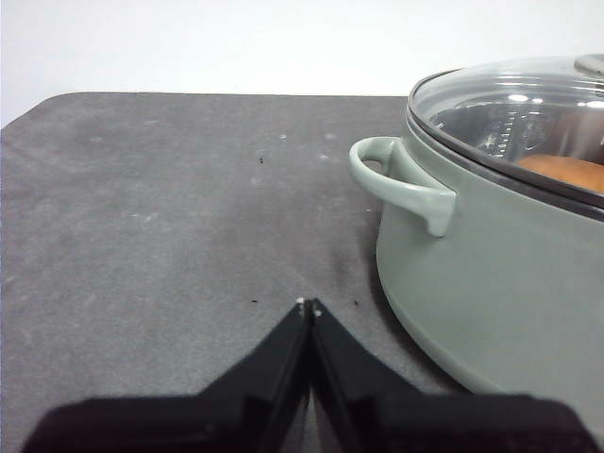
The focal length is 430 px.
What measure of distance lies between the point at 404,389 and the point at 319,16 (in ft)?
2.27

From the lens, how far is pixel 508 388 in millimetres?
207

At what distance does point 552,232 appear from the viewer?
6.60 inches

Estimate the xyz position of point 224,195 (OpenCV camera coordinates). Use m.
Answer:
(-0.086, -0.032, 0.433)

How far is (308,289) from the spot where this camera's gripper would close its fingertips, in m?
0.19

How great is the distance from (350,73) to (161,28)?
0.31 m

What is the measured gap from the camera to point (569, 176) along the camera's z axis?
0.876 ft

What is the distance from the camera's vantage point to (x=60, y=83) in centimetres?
69.7

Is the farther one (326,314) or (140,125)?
(140,125)

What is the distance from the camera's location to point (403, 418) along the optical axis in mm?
54

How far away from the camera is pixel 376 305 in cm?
30.6

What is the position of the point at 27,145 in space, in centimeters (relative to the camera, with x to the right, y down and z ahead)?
(-34.0, -9.9, 52.0)

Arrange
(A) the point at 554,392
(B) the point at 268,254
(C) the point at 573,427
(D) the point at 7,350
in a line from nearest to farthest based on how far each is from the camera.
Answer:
1. (C) the point at 573,427
2. (A) the point at 554,392
3. (D) the point at 7,350
4. (B) the point at 268,254

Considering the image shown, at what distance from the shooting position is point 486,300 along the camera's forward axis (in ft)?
0.66

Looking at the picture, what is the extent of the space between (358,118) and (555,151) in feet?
1.14

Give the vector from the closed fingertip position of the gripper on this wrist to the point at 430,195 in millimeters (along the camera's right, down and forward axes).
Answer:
(58, -42, 71)

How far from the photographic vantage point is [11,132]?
1.825 feet

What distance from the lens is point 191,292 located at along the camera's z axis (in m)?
0.31

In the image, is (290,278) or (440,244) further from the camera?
(290,278)

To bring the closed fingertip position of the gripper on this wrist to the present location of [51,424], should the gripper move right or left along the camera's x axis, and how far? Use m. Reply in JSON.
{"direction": "left", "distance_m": 0.032}

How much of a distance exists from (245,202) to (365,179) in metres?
0.23

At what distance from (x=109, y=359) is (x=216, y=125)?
0.41 meters

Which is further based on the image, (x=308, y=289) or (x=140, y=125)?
(x=140, y=125)

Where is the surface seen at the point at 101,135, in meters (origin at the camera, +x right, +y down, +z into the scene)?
(-0.269, -0.119, 0.559)

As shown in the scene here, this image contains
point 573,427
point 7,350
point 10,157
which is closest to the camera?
point 573,427

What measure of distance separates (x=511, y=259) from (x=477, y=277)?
22 millimetres

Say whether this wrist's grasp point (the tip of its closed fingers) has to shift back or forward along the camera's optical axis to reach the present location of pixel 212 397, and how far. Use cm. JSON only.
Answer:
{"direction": "back", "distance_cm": 7.4}
